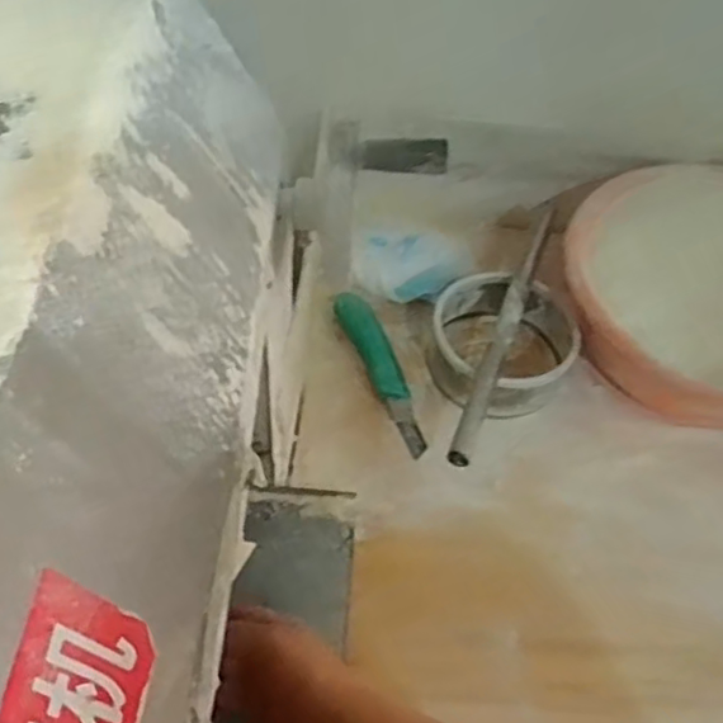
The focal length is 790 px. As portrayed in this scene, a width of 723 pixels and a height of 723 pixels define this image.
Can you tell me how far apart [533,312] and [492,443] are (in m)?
0.127

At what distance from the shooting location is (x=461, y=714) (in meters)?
0.576

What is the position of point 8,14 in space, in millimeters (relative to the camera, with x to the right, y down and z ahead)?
(-156, -153, 346)

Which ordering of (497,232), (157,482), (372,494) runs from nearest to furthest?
(157,482) < (372,494) < (497,232)

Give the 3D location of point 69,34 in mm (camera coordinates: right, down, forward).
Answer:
(-125, -140, 337)

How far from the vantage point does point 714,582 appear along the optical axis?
0.622 metres

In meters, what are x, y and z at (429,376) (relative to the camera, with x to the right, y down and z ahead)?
(0.059, 0.013, 0.701)

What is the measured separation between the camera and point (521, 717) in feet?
1.884

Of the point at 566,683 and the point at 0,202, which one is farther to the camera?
the point at 566,683

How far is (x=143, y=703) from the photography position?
261mm

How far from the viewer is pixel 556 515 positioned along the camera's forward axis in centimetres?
65.0

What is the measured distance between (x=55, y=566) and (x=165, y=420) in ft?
0.266

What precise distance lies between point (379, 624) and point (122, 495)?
0.373 m

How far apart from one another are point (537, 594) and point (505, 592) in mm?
25

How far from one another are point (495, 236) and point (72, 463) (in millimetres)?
579

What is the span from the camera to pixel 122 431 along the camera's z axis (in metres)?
0.283

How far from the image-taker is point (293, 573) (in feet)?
1.990

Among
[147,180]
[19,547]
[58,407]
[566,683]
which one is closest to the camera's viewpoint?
[19,547]

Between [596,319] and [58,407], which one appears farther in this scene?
[596,319]

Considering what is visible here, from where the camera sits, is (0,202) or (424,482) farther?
(424,482)

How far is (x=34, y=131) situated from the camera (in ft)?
1.010

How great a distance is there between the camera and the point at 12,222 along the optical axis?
0.275 metres

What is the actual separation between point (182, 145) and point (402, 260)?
394 millimetres
